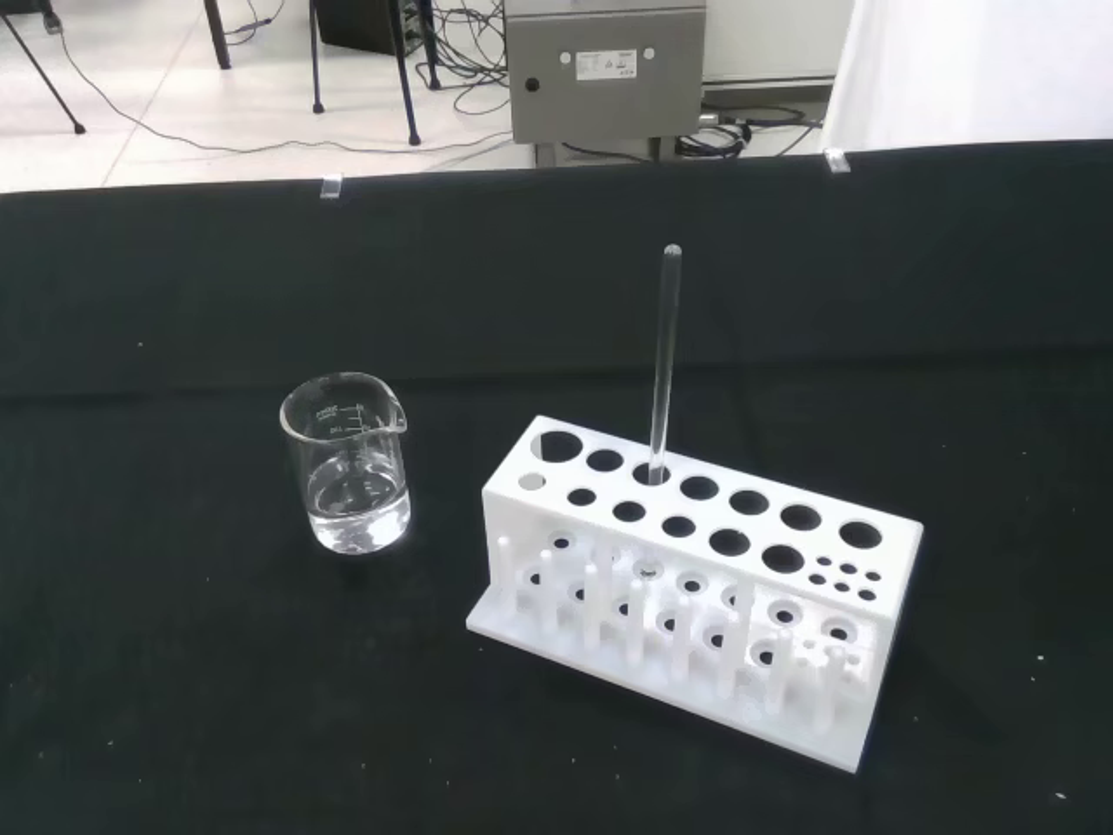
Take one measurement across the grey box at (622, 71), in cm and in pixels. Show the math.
True size: about 43.5 cm
Endpoints: (510, 71), (701, 71)
Size in pixels = 701 - 510 = 191 px
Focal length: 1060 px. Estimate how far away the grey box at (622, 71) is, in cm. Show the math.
Distance = focal length * true size / size in pixels = 1060 * 43.5 / 191 = 241.4 cm
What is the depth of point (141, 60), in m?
3.185
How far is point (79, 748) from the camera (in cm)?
57.2
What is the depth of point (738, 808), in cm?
53.7
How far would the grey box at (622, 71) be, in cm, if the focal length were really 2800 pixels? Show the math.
Distance = focal length * true size / size in pixels = 2800 * 43.5 / 191 = 637.7 cm
